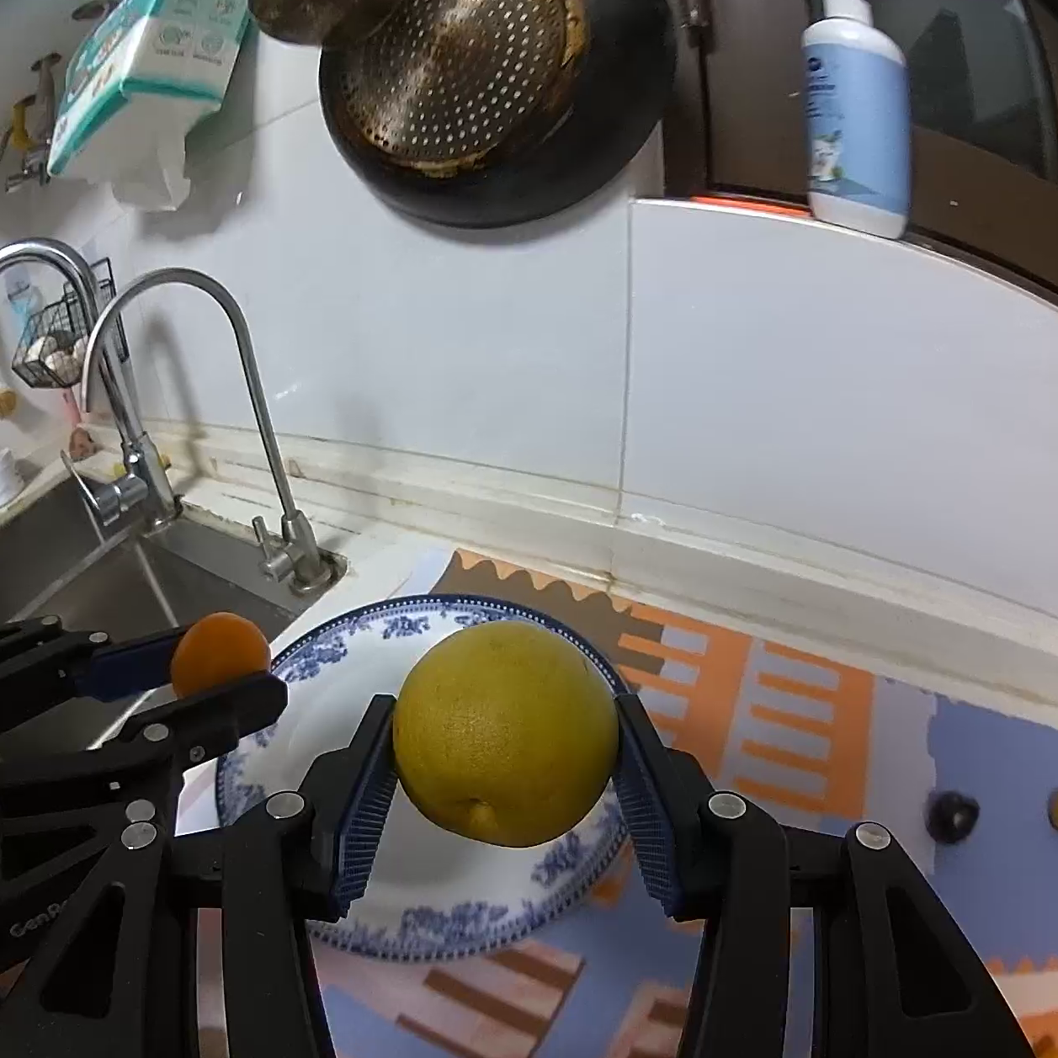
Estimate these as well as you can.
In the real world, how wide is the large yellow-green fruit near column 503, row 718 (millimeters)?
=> 45mm.
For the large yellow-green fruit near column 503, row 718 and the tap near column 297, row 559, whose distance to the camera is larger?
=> The tap.
